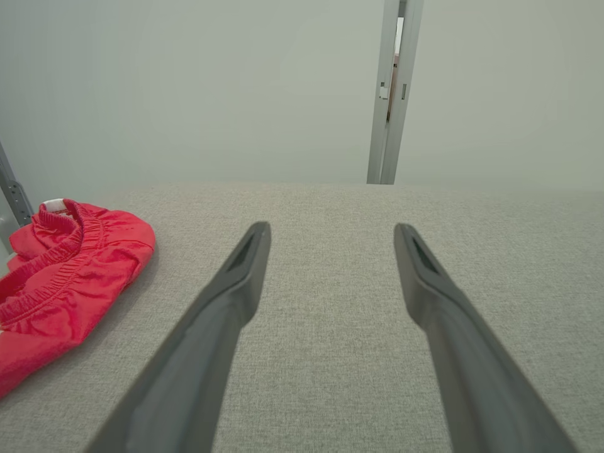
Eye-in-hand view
Q: How far away from the viewer does the spot at pixel x=326, y=126 sit, in inches?
A: About 30.2 in.
Q: Work out how far the spot at pixel x=65, y=332 is from the camera's viewpoint. Use inches.
A: About 9.2 in.
Q: Quick one: depth of the spot at pixel x=17, y=145, in inches?
A: About 32.8 in.
Q: From the camera, how far is the spot at pixel x=274, y=365, in inches?
A: About 9.1 in.
Q: Is the spot at pixel x=506, y=44 more than 57 in from where the picture was taken?
A: No.
Q: Report the point-to-point distance between the spot at pixel x=326, y=126 and the spot at pixel x=274, y=365. Use inches.
A: About 25.5 in.
